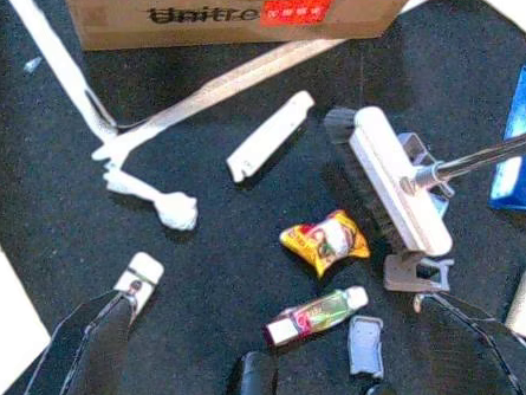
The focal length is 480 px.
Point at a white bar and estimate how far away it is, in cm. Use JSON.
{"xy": [268, 136], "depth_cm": 69.5}
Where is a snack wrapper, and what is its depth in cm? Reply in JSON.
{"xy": [324, 238], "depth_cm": 67.8}
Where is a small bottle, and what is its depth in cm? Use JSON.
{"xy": [317, 313], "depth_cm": 68.8}
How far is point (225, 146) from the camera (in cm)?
71.2
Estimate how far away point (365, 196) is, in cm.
66.9
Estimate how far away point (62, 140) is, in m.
0.683
